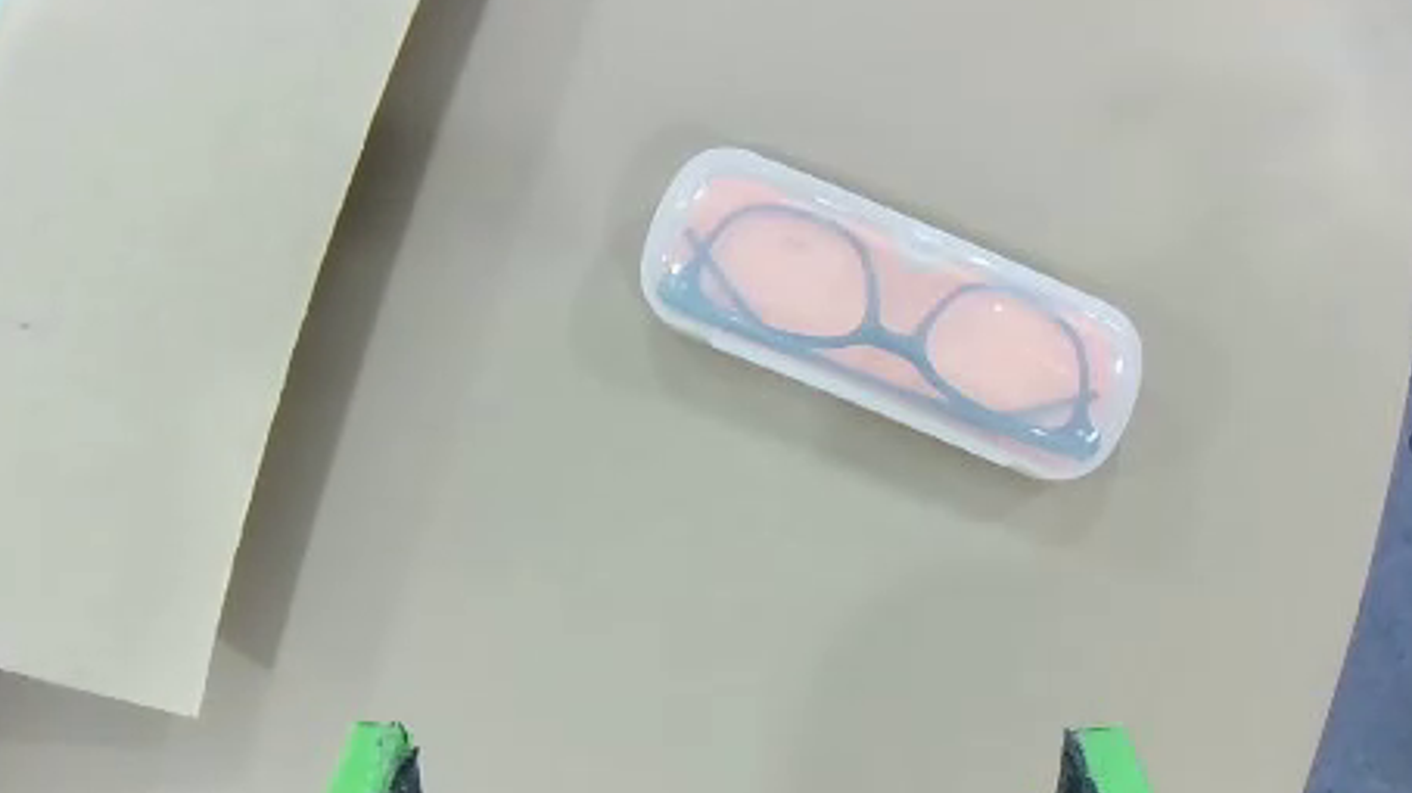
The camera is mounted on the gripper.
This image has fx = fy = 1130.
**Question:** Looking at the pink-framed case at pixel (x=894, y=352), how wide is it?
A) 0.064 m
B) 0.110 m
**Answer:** A

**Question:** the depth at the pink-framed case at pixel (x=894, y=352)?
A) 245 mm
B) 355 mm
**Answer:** B

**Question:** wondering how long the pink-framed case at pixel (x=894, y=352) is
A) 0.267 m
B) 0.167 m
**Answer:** B

